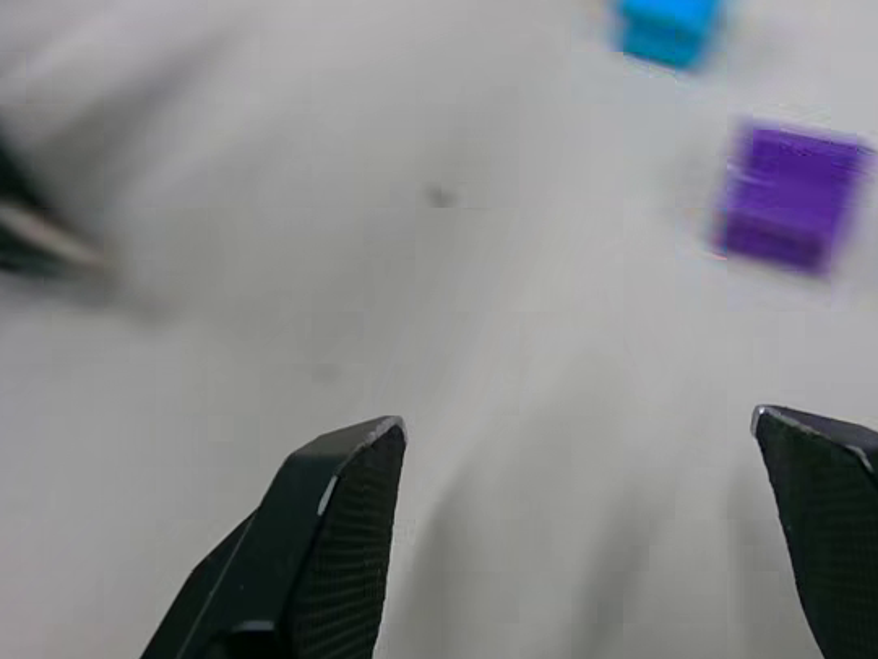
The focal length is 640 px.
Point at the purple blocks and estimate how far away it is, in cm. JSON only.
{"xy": [791, 193], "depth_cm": 15.7}
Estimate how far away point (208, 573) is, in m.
0.063
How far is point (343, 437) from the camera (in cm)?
9.1
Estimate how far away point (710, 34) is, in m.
0.206
